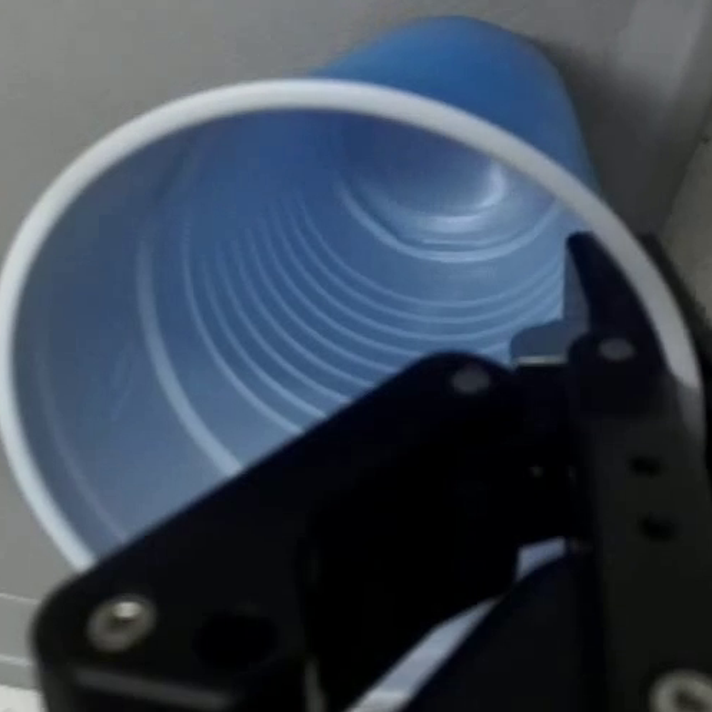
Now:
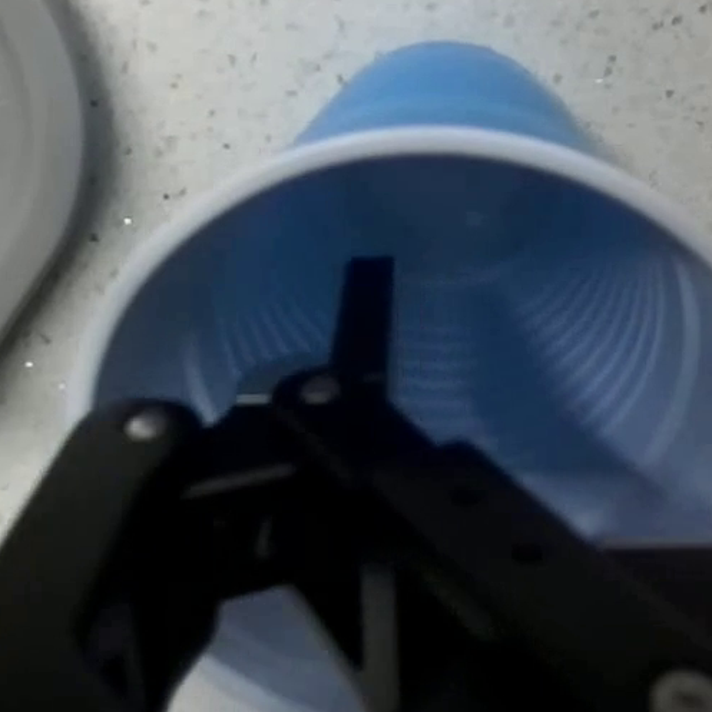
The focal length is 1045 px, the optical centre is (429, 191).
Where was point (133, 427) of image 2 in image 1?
on the gripper
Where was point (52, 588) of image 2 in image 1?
on the gripper
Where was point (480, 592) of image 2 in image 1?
on the gripper
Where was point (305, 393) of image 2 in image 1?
on the gripper
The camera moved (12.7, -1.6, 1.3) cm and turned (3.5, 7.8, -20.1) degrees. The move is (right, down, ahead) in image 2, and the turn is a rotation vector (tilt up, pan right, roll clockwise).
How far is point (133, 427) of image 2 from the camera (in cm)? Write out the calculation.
Match in image 1: it moves with the camera, so can't triangulate
Estimated depth ≈ 11.1 cm
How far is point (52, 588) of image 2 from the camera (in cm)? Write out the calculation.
Match in image 1: it moves with the camera, so can't triangulate
Estimated depth ≈ 8.8 cm
